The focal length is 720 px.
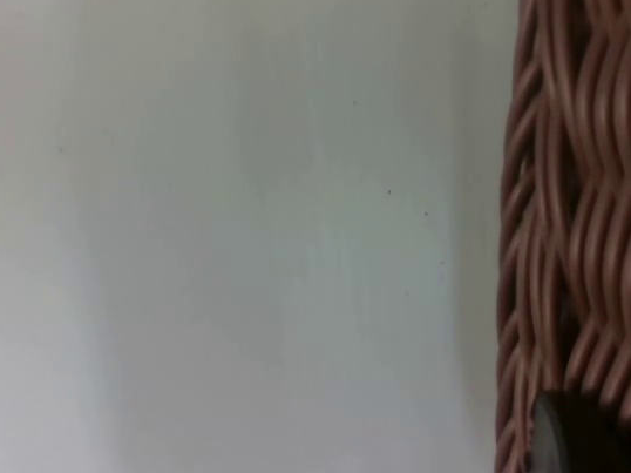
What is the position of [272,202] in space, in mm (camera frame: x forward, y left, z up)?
(219, 13, 10)

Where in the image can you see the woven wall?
(606,183)

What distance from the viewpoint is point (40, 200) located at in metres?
0.198

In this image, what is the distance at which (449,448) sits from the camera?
0.848 ft

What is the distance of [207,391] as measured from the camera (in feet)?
0.735

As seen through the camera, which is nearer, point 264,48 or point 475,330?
point 264,48

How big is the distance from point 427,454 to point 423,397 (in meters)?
0.022

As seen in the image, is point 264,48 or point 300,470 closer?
point 264,48

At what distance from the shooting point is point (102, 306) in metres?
0.209

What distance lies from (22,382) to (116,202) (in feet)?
0.188

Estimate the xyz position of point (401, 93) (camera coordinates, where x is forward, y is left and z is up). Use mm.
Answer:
(225, -27, 45)

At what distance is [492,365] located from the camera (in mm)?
257

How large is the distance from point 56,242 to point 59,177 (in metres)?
0.018

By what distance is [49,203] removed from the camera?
0.652ft

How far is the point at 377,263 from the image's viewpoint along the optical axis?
23.4 centimetres

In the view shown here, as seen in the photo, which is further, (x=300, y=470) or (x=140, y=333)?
(x=300, y=470)

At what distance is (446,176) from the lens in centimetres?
23.6

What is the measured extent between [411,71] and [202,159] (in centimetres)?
7.1
